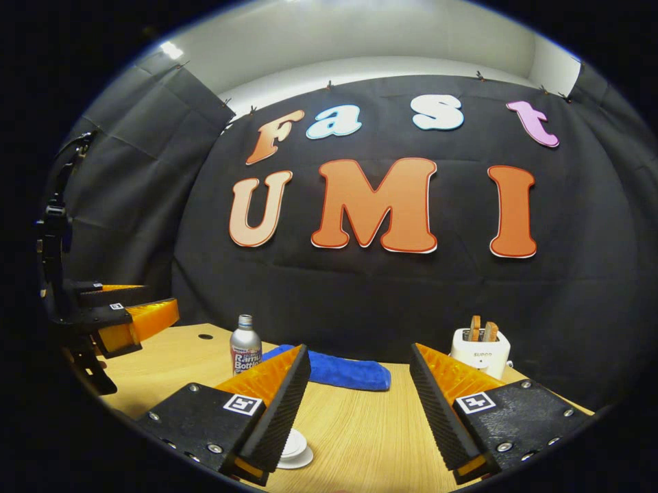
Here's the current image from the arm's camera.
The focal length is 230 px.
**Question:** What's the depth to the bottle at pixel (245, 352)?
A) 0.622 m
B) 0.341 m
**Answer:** B)

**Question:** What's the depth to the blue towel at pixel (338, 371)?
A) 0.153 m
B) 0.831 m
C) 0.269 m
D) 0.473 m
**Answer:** D)

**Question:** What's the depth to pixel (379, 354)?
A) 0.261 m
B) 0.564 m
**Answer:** B)

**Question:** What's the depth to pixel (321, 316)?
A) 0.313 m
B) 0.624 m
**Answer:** B)

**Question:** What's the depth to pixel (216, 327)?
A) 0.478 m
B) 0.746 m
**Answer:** B)

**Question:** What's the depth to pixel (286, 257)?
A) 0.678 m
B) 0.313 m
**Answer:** A)

